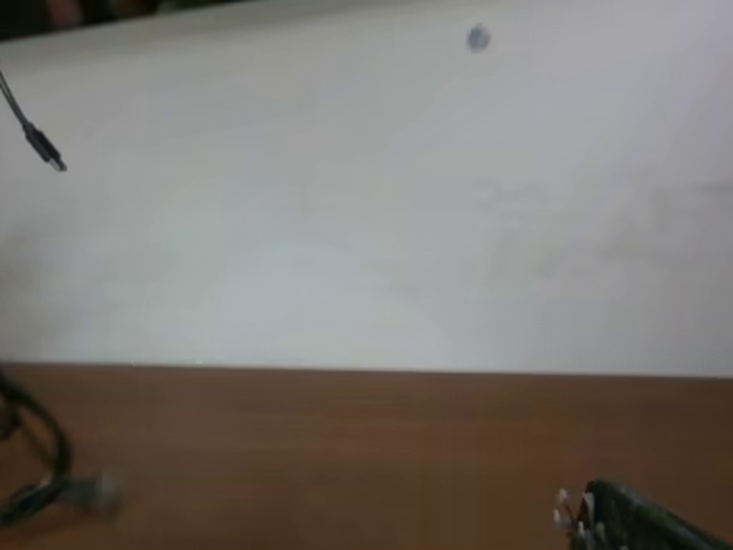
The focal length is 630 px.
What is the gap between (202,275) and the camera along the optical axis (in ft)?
2.26

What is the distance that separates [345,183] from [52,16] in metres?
0.38

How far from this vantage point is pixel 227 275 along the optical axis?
68.4cm

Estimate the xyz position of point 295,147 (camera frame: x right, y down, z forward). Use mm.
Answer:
(-71, -126, 613)

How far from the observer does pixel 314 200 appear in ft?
2.08

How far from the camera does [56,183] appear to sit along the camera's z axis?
670 millimetres

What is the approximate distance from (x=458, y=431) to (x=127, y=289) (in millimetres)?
407

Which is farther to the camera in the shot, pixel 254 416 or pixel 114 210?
pixel 114 210

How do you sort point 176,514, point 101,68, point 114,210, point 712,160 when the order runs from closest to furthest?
1. point 176,514
2. point 712,160
3. point 101,68
4. point 114,210

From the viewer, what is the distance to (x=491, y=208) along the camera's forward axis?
2.001ft

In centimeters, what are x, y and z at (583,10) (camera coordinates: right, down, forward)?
(17.4, -21.5, 53.2)

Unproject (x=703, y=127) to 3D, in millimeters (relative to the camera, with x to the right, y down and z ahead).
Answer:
(275, -122, 556)

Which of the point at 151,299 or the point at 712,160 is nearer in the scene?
the point at 712,160

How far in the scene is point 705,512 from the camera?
0.48m

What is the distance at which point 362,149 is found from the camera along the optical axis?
1.984 feet

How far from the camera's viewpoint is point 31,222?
696 millimetres

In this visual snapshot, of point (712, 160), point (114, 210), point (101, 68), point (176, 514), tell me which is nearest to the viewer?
point (176, 514)

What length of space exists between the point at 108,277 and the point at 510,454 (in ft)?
1.57

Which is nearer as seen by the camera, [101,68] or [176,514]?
[176,514]

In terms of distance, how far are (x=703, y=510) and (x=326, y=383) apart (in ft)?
1.14

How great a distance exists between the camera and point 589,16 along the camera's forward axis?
1.750 feet

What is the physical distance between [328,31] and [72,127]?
0.30m

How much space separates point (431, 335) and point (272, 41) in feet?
1.10
